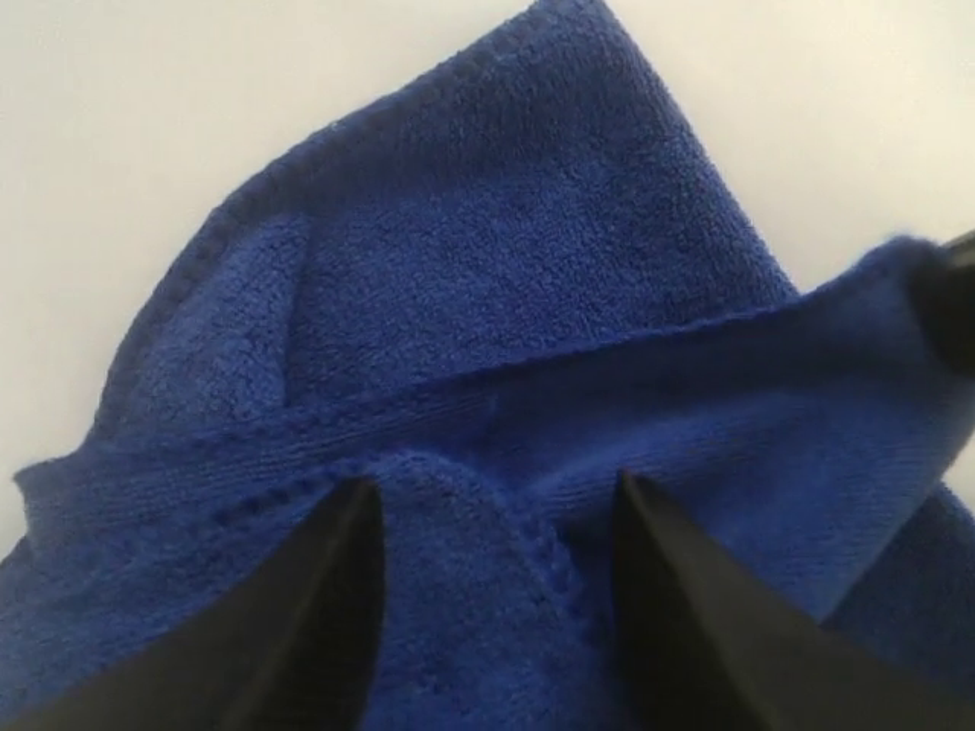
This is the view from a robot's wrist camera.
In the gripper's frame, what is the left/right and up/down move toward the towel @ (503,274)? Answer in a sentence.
The offset is 2 mm to the right and 25 mm up.

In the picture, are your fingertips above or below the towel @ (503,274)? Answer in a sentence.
The fingertips appear below the towel @ (503,274) in the picture.

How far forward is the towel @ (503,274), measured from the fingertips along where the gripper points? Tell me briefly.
Approx. 60 mm.

